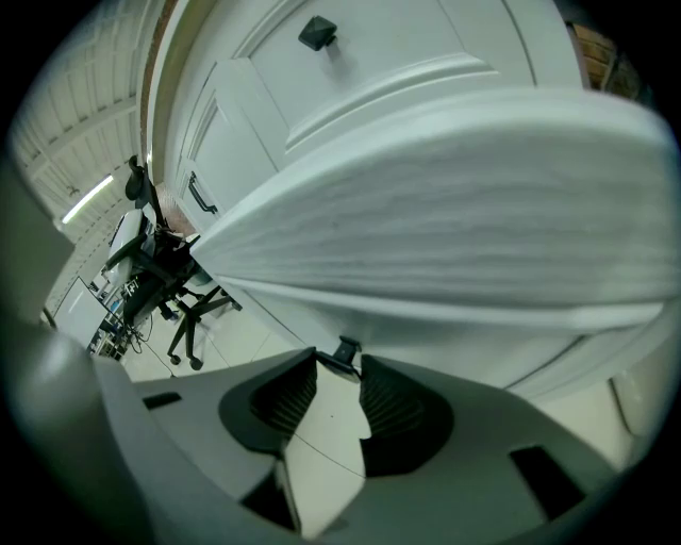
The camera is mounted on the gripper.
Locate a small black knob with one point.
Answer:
(346, 350)
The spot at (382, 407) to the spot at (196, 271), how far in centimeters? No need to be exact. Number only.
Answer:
121
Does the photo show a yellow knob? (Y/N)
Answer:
N
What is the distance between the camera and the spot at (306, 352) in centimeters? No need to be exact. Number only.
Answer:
9
